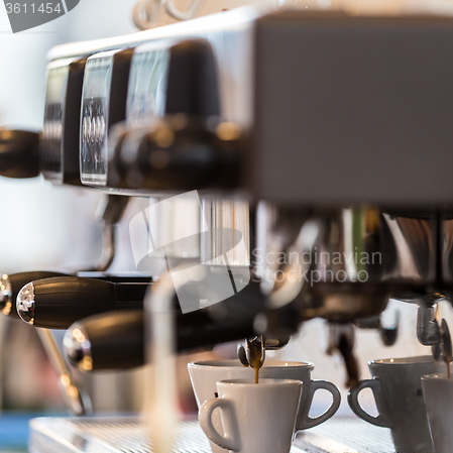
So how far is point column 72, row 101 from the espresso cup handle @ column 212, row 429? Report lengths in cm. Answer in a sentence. Taking depth into account, point column 72, row 101 and the espresso cup handle @ column 212, row 429 are 26.6cm apart.
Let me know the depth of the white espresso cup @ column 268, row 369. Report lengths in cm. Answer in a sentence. Relative to the camera, the white espresso cup @ column 268, row 369 sits at a depth of 90.3cm.
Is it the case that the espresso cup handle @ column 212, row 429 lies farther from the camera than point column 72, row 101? Yes.
